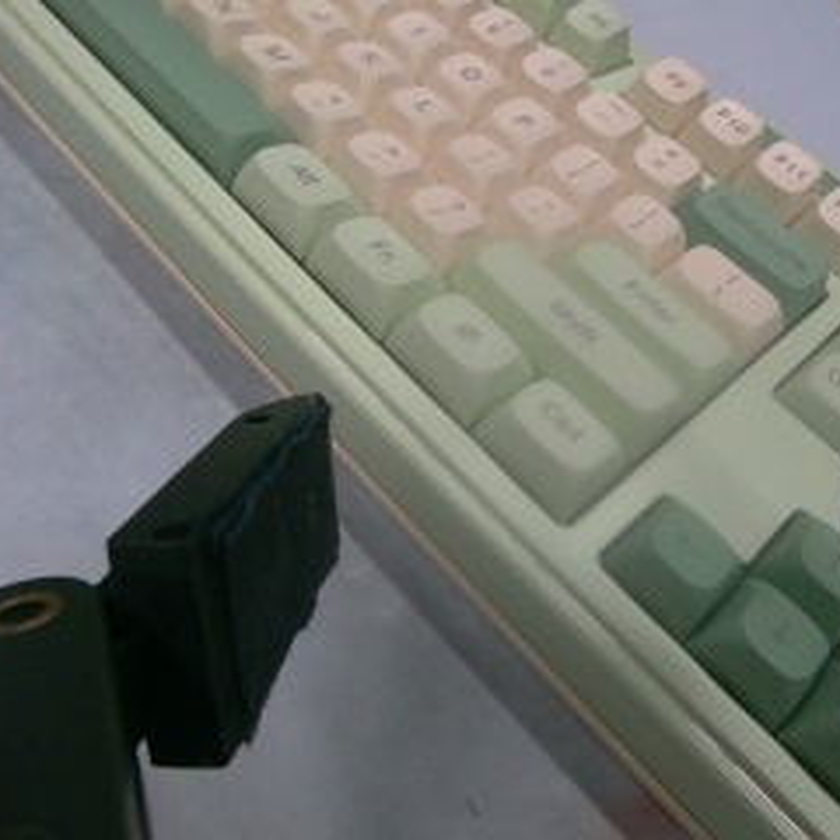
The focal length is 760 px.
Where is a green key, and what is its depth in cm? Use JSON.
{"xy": [761, 645], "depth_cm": 11.5}
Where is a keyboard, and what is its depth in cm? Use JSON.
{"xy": [505, 236], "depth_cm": 15.8}
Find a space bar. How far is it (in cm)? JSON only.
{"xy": [194, 96], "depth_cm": 15.2}
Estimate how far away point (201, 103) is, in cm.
15.1
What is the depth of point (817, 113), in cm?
30.2
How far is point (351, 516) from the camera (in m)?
0.139
